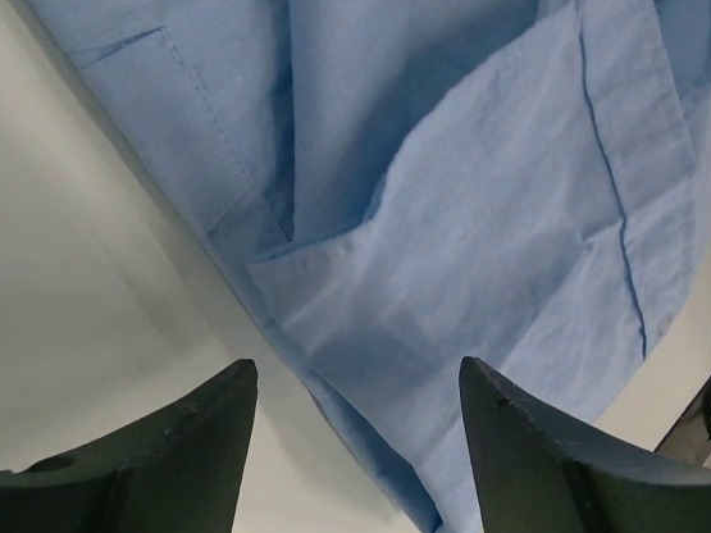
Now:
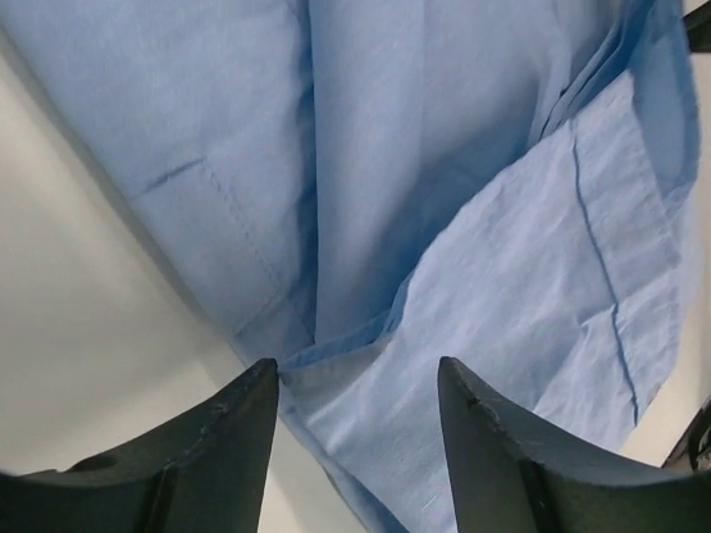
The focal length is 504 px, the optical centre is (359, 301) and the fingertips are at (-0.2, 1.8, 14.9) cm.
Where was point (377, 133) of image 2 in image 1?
[356, 6]
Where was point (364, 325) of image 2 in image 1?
[346, 223]
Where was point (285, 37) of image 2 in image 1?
out of view
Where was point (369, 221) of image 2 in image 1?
[349, 106]
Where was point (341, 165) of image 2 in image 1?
[316, 39]
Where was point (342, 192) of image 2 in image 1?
[317, 76]
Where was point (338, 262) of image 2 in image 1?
[315, 149]
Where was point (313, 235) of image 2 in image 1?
[290, 128]
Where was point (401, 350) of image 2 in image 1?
[386, 253]
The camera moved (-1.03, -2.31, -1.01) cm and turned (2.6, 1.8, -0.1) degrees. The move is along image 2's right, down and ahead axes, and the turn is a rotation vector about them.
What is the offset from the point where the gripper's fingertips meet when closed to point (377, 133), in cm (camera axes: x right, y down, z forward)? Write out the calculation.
Match in image 1: (356, 6)
Lens distortion: small
With the camera's turn undone = (356, 6) rotated by (-2.6, -1.8, 0.1) degrees = (341, 36)
Shift in y = 36 - 133 = -97 px
Pixels from centre = 36 - 301 = -265 px
Depth = (focal length * move down - pixels from centre * move ahead) / shift = (504 * (-2.31) - (-265) * (-1.01)) / (-97) = (-1164.24 - 267.65) / (-97) = -1431.89 / (-97) = 14.8 cm
Right of the camera = (x - centre x) * depth / focal length = (377 - 359) * 14.8 / 504 = 0.5 cm
Down from the camera = (y - centre y) * depth / focal length = (133 - 301) * 14.8 / 504 = -4.9 cm
Offset = (right, down, depth) - fingertips = (0.5, -4.9, 14.8) - (-0.2, 1.8, 14.9) = (0.7, -6.7, -0.1) cm
Would closing now pinch that exact spot? no
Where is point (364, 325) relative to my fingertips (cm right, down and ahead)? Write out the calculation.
Match in image 1: (346, 223)
Lens distortion: small
With the camera's turn undone = (346, 223) rotated by (-2.6, -1.8, 0.1) degrees = (330, 246)
Shift in y = 246 - 325 = -79 px
Pixels from centre = 246 - 301 = -55 px
Depth = (focal length * move down - pixels from centre * move ahead) / shift = (504 * (-2.31) - (-55) * (-1.01)) / (-79) = (-1164.24 - 55.55) / (-79) = -1219.79 / (-79) = 15.4 cm
Right of the camera = (x - centre x) * depth / focal length = (364 - 359) * 15.4 / 504 = 0.2 cm
Down from the camera = (y - centre y) * depth / focal length = (325 - 301) * 15.4 / 504 = 0.7 cm
Offset = (right, down, depth) - fingertips = (0.2, 0.7, 15.4) - (-0.2, 1.8, 14.9) = (0.4, -1.1, 0.5) cm
Would closing now pinch that exact spot? maybe
